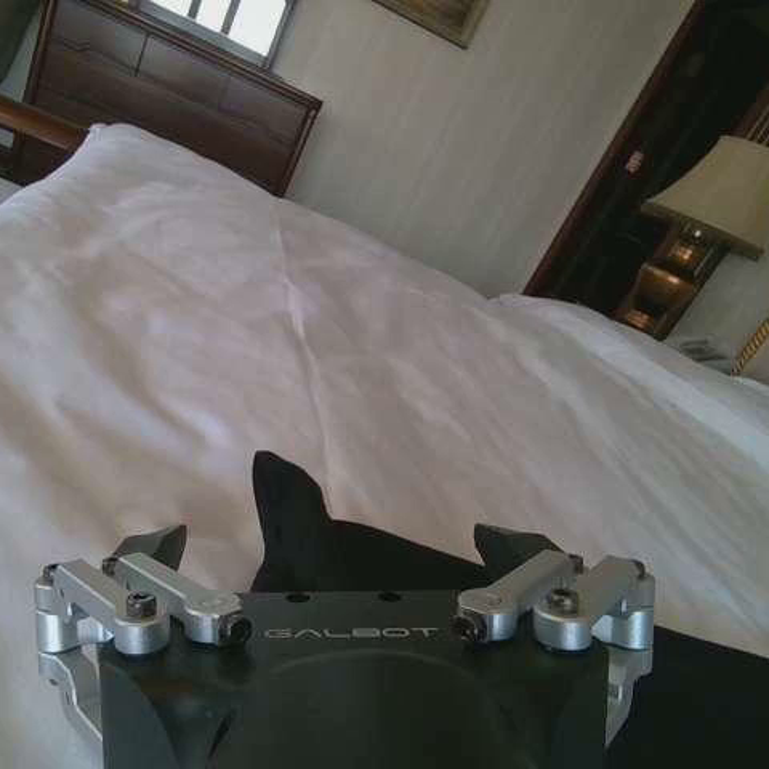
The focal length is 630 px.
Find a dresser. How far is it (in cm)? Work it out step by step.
Location: (111, 63)
Edge pixels: (38, 37), (305, 144)
Apparent size = √((305 - 38)² + (144 - 37)²) = 288 px
True size ≈ 114.4 cm
Distance = focal length × true size / apparent size = 630 × 114.4 / 288 = 250.2 cm
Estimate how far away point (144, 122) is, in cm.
267.7
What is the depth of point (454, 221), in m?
3.469
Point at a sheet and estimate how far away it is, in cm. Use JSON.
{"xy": [61, 377], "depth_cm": 34.9}
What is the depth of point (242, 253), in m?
0.731
